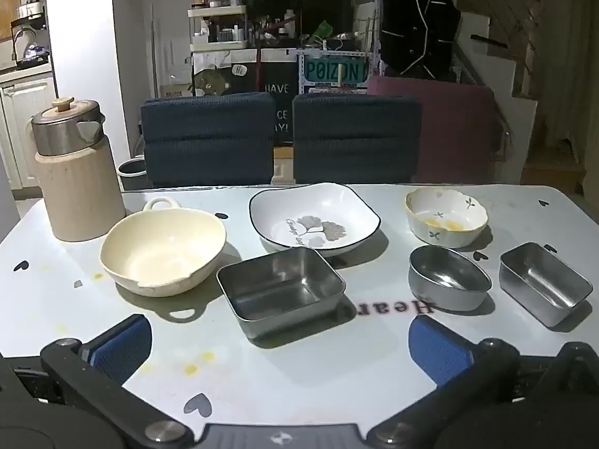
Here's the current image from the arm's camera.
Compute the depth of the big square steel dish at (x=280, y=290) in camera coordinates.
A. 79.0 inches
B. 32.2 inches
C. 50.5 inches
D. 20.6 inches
D.
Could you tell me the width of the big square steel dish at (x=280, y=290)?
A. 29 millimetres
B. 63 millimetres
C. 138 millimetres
C.
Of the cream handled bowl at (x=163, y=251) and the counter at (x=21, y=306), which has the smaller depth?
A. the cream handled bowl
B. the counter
B.
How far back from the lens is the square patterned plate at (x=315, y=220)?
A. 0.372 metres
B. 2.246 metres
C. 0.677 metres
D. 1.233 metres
C.
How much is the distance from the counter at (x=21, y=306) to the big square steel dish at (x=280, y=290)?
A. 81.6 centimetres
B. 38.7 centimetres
B.
